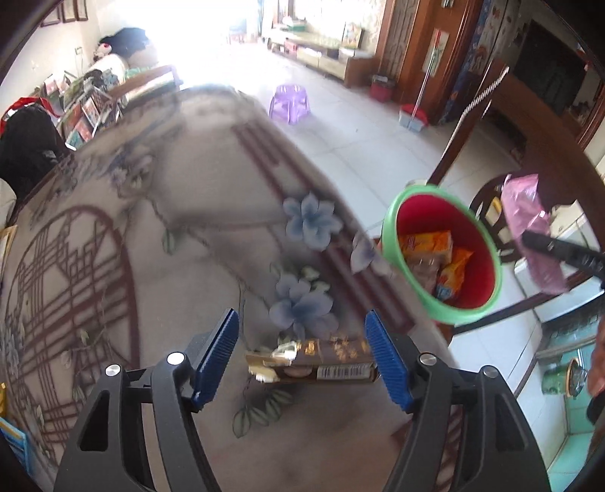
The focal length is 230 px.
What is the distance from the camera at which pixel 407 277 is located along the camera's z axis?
0.29 metres

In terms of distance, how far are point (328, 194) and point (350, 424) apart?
0.23m

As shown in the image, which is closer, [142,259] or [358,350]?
[358,350]

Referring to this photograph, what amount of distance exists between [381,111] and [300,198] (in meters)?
2.00

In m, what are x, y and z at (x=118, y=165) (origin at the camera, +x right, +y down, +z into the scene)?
(-0.305, -0.149, 0.274)

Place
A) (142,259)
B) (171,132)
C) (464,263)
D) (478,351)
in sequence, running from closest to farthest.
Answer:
(142,259) < (171,132) < (464,263) < (478,351)

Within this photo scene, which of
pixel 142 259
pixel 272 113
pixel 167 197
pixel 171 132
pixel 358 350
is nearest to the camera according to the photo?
pixel 358 350

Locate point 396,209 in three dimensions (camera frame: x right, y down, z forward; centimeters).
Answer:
(14.4, -7.0, 33.4)

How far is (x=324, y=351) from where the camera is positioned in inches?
5.42

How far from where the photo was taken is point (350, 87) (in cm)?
188.3

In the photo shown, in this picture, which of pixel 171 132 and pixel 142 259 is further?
pixel 171 132

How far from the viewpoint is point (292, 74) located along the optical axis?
2003mm

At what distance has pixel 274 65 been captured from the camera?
2162mm

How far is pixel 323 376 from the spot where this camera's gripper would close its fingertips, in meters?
0.04

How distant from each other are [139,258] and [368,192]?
3.975ft

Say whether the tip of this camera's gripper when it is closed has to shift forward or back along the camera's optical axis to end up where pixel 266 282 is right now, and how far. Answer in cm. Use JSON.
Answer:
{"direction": "forward", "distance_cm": 7.2}

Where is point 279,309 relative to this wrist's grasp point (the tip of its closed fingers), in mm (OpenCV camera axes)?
(-20, 11, 62)

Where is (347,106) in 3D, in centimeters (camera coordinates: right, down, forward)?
(38.4, -128.3, 168.4)

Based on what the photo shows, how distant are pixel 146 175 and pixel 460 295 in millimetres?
581

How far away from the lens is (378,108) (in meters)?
1.71

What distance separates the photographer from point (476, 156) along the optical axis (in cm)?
155.3

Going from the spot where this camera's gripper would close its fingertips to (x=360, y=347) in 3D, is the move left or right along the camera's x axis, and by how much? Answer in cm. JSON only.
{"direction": "right", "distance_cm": 3.7}

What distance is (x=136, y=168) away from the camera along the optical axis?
0.27 meters

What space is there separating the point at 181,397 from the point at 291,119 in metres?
1.76

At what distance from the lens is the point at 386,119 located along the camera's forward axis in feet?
5.33

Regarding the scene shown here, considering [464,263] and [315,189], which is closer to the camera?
[315,189]

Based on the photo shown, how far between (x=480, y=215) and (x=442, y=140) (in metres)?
1.73
